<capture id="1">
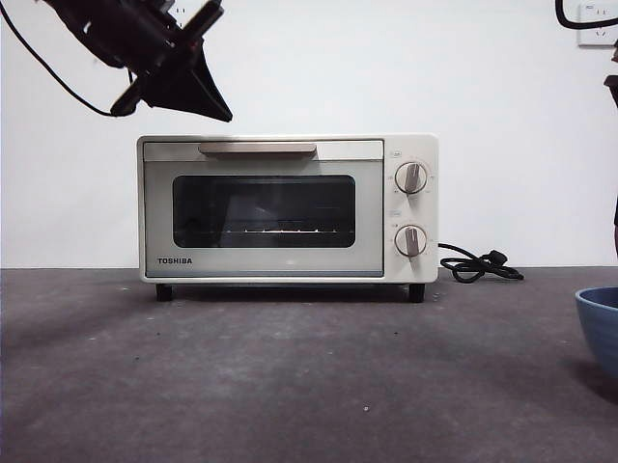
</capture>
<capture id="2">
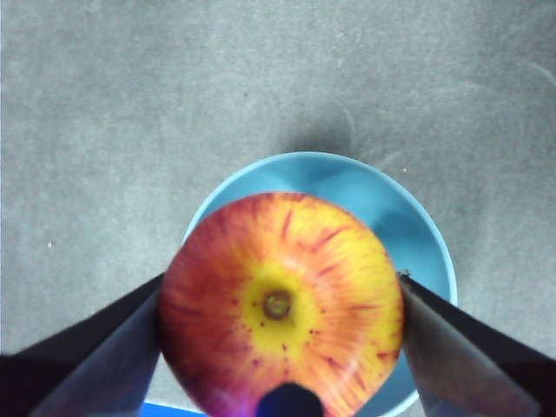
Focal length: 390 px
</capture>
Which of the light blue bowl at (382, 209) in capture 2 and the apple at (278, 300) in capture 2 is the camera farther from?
light blue bowl

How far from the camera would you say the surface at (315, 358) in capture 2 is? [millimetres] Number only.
92

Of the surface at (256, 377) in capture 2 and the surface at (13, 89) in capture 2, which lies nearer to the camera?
surface at (256, 377) in capture 2

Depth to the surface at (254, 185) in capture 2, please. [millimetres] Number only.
190

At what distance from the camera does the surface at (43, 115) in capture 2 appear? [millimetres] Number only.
267

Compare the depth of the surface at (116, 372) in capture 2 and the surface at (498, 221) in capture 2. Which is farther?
surface at (498, 221) in capture 2

